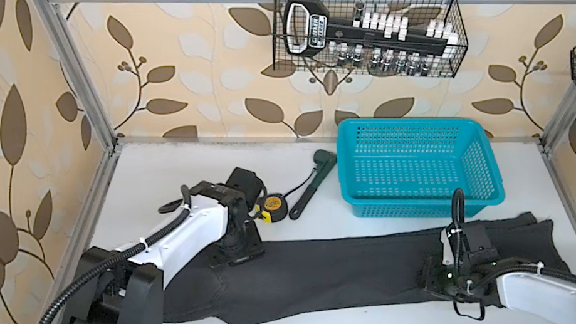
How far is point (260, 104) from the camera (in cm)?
117.8
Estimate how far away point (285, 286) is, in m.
0.934
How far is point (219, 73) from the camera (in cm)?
110.1
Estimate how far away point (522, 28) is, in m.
1.023
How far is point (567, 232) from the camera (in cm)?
105.3
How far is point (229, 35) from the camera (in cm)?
102.2
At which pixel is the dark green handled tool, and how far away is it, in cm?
(324, 160), 116.8 cm
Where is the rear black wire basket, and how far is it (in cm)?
(335, 19), 85.9 cm
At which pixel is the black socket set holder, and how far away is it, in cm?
(356, 39), 87.2 cm
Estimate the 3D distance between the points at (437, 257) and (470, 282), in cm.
16.7
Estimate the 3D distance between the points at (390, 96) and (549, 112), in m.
0.424
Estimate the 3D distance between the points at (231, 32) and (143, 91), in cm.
29.4
